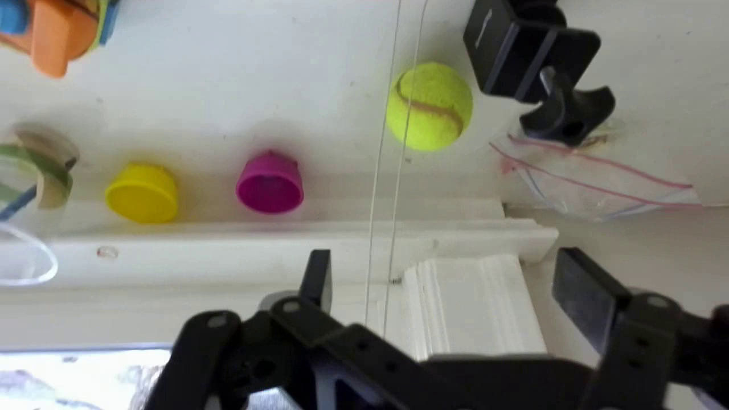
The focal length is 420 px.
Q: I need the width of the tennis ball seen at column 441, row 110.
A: 62mm.
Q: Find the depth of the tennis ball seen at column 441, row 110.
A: 297mm.
